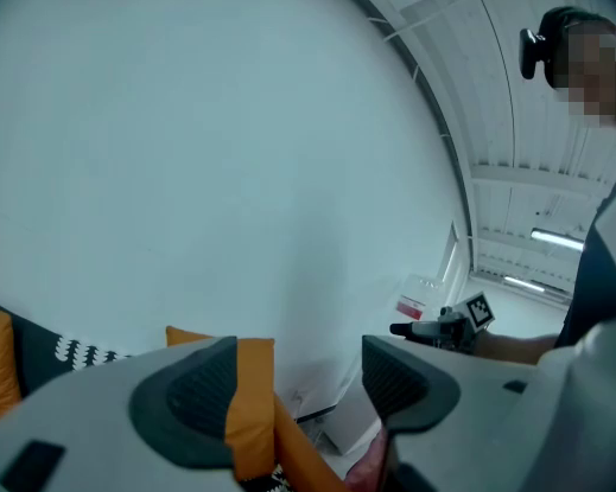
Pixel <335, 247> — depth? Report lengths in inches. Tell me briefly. Approximately 30.7in.
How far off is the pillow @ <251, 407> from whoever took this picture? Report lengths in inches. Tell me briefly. 16.5in or so.
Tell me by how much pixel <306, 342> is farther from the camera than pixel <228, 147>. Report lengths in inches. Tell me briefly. Approximately 12.6in.
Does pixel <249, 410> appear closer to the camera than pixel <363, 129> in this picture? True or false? true
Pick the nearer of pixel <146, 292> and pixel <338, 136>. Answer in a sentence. It's pixel <146, 292>.
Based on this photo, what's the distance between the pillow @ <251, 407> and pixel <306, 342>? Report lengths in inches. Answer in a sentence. I'd say 15.9in.
